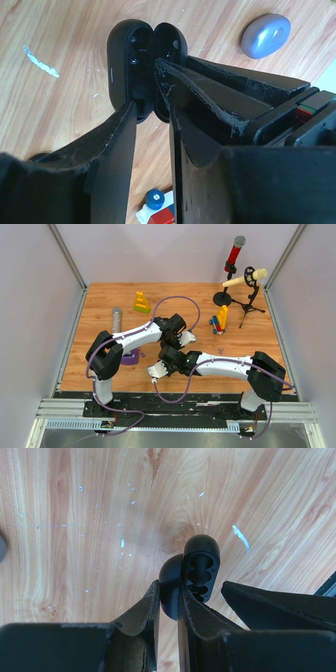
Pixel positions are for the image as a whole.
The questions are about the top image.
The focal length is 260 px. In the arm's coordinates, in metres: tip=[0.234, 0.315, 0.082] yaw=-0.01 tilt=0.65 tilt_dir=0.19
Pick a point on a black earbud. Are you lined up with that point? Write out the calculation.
Black earbud: pixel (141, 96)
Where the gripper would land if lowered straight down: (133, 88)
Error right in the picture ≈ 0.003 m
Error up in the picture ≈ -0.005 m
Picture right, in the arm's axes = (cos(yaw), sin(yaw)) = (cos(-0.01), sin(-0.01)) = (1.000, -0.010)
Picture up, in the arm's axes = (-sin(yaw), cos(yaw)) = (0.010, 1.000)
Move = error right × picture right + error up × picture up = 0.003 × (1.000, -0.010) + (-0.005) × (0.010, 1.000) = (0.003, -0.005) m
New position = tip + move = (0.234, 0.315) + (0.003, -0.005) = (0.237, 0.310) m
Length of the move = √(0.003² + (-0.005)²) = 0.006 m
Lined up (within 0.02 m)? 0.006 < 0.02, so yes
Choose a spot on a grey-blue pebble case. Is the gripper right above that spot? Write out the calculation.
Grey-blue pebble case: pixel (265, 36)
Where the gripper would land if lowered straight down: (133, 88)
Error right in the picture ≈ 0.168 m
Error up in the picture ≈ -0.044 m (as if seen from straight overhead; perspective puts the point's pixel above the landing spot)
Picture right, in the arm's axes = (cos(yaw), sin(yaw)) = (cos(-0.01), sin(-0.01)) = (1.000, -0.010)
Picture up, in the arm's axes = (-sin(yaw), cos(yaw)) = (0.010, 1.000)
Move = error right × picture right + error up × picture up = 0.168 × (1.000, -0.010) + (-0.044) × (0.010, 1.000) = (0.168, -0.046) m
New position = tip + move = (0.234, 0.315) + (0.168, -0.046) = (0.402, 0.269) m
Length of the move = √(0.168² + (-0.046)²) = 0.174 m
Lined up (within 0.02 m)? 0.174 ≥ 0.02, so no
